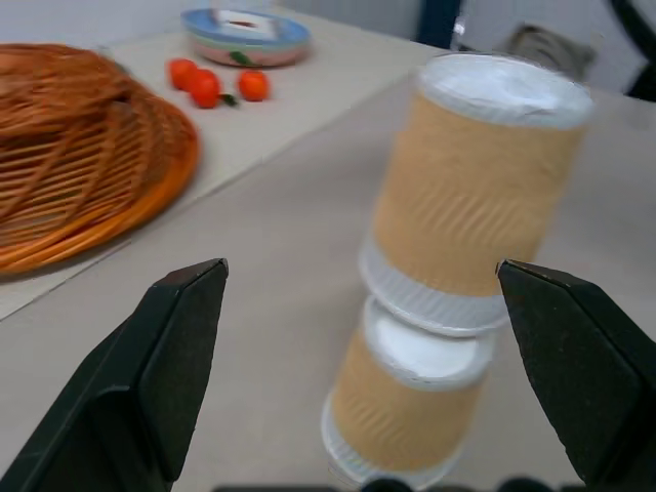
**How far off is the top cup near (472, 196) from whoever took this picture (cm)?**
11.6 centimeters.

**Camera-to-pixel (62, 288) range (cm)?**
25.4 centimeters.

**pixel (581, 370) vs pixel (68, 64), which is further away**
Pixel (68, 64).

